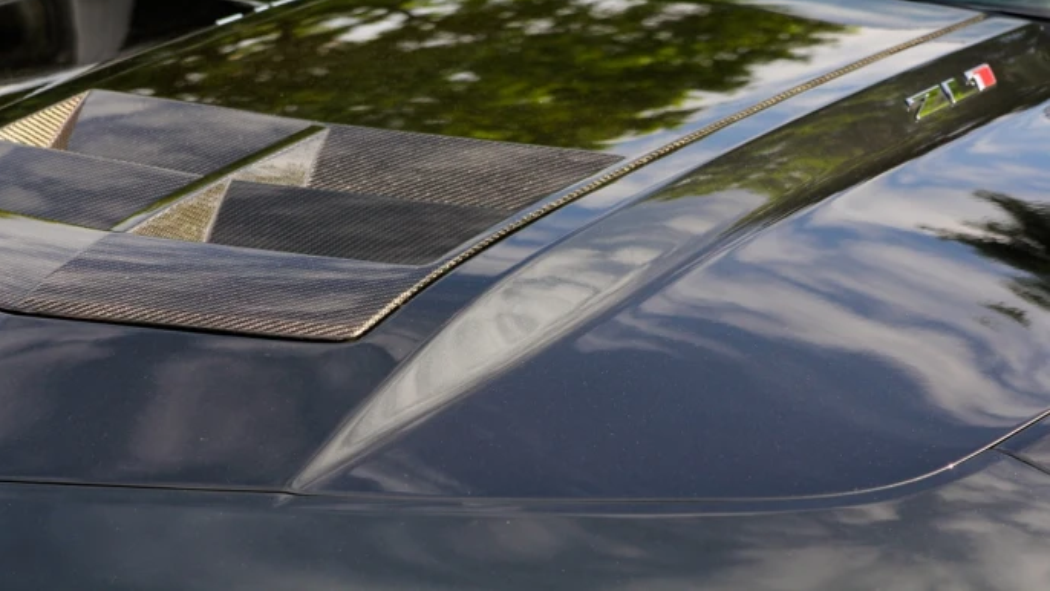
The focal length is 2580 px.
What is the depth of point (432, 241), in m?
2.35
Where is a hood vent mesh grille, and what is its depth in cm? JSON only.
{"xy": [201, 215], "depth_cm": 243.9}
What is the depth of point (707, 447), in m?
2.07
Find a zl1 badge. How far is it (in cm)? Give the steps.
Location: (951, 92)
Opposite edges: (909, 111), (995, 74)
Apparent size = √((995 − 909)² + (111 − 74)²) = 94 px
Physical size ≈ 9.4 cm
Depth = focal length × physical size ÷ apparent size = 2580 × 9.4 ÷ 94 = 258.0 cm
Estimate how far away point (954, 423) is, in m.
2.10
